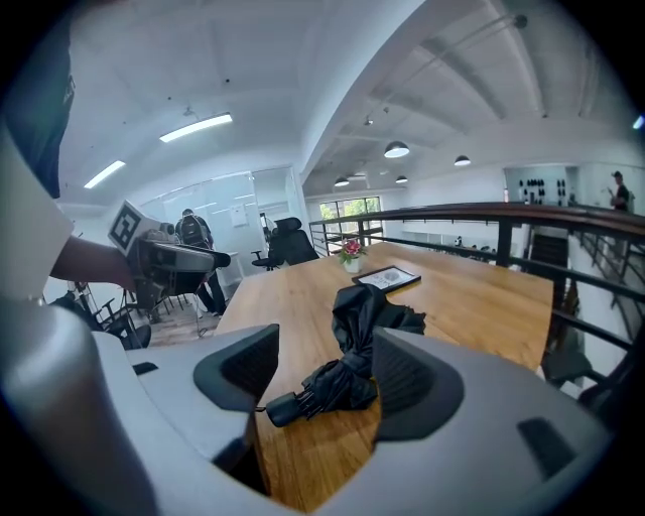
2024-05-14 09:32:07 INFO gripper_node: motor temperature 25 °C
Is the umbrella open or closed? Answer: Closed and loosely gathered
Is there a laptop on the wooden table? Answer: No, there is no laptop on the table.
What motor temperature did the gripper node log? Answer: 25 °C
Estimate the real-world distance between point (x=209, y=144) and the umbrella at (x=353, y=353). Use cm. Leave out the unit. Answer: 403
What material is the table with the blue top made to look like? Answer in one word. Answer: Wood; the top is brown, not blue.
